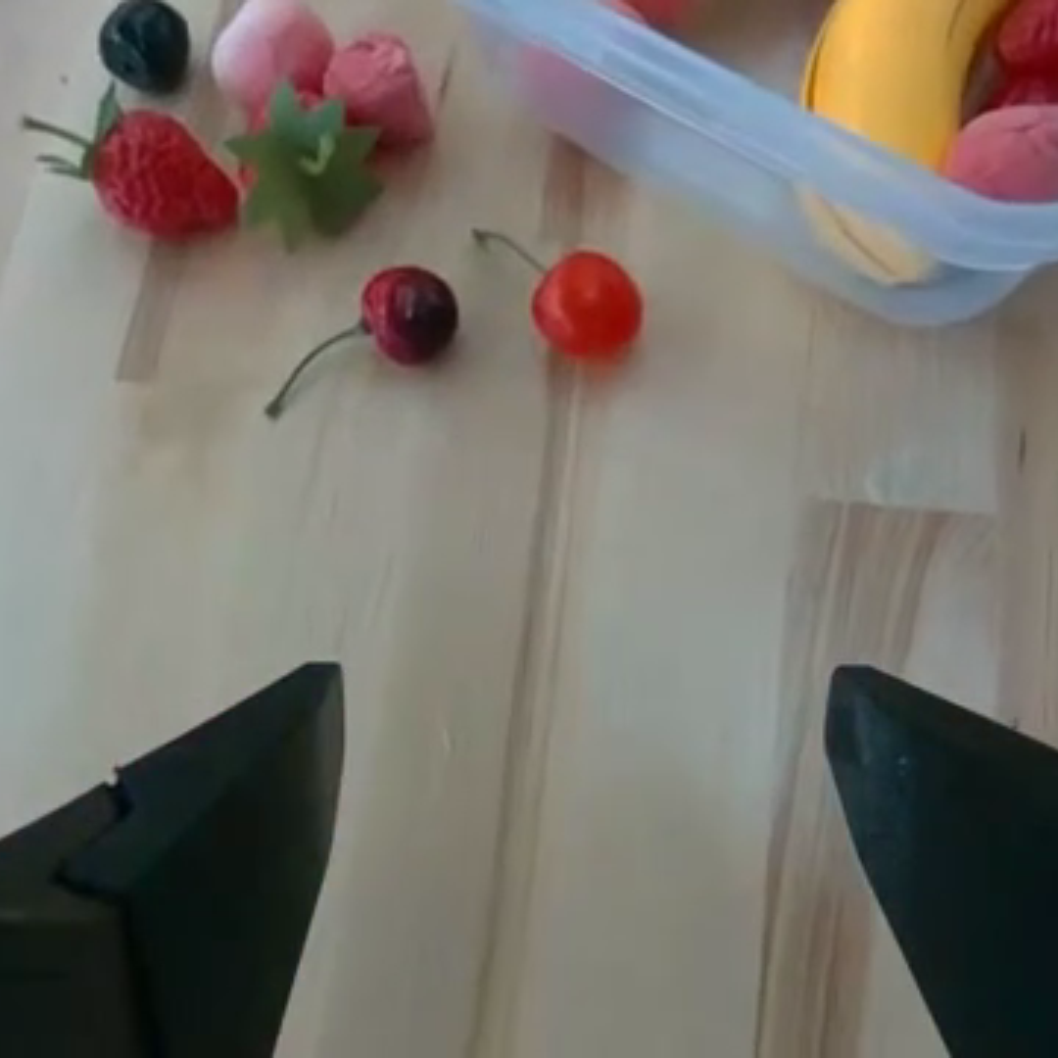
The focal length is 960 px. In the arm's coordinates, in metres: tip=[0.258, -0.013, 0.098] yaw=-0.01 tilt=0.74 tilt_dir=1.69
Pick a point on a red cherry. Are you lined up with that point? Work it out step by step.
Red cherry: pixel (412, 312)
Spot straight below the gripper: (610, 801)
Error right in the picture ≈ -0.040 m
Error up in the picture ≈ 0.109 m
Picture right, in the arm's axes = (cos(yaw), sin(yaw)) = (cos(-0.01), sin(-0.01)) = (1.000, -0.010)
Picture up, in the arm's axes = (-sin(yaw), cos(yaw)) = (0.010, 1.000)
Move = error right × picture right + error up × picture up = -0.040 × (1.000, -0.010) + 0.109 × (0.010, 1.000) = (-0.039, 0.109) m
New position = tip + move = (0.258, -0.013) + (-0.039, 0.109) = (0.219, 0.096) m
Distance to move = √((-0.039)² + 0.109²) = 0.116 m
Lined up (within 0.02 m)? 0.116 ≥ 0.02, so no
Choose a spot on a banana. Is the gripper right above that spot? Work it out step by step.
Banana: pixel (889, 86)
Spot straight below the gripper: (610, 801)
Error right in the picture ≈ 0.068 m
Error up in the picture ≈ 0.144 m
Picture right, in the arm's axes = (cos(yaw), sin(yaw)) = (cos(-0.01), sin(-0.01)) = (1.000, -0.010)
Picture up, in the arm's axes = (-sin(yaw), cos(yaw)) = (0.010, 1.000)
Move = error right × picture right + error up × picture up = 0.068 × (1.000, -0.010) + 0.144 × (0.010, 1.000) = (0.069, 0.143) m
New position = tip + move = (0.258, -0.013) + (0.069, 0.143) = (0.327, 0.130) m
Distance to move = √(0.069² + 0.143²) = 0.159 m
Lined up (within 0.02 m)? 0.159 ≥ 0.02, so no
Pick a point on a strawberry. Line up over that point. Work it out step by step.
Strawberry: pixel (163, 186)
Spot straight below the gripper: (610, 801)
Error right in the picture ≈ -0.108 m
Error up in the picture ≈ 0.153 m
Picture right, in the arm's axes = (cos(yaw), sin(yaw)) = (cos(-0.01), sin(-0.01)) = (1.000, -0.010)
Picture up, in the arm's axes = (-sin(yaw), cos(yaw)) = (0.010, 1.000)
Move = error right × picture right + error up × picture up = -0.108 × (1.000, -0.010) + 0.153 × (0.010, 1.000) = (-0.106, 0.154) m
New position = tip + move = (0.258, -0.013) + (-0.106, 0.154) = (0.152, 0.141) m
Distance to move = √((-0.106)² + 0.154²) = 0.187 m
Lined up to begin with (within 0.02 m)? 0.187 ≥ 0.02, so no
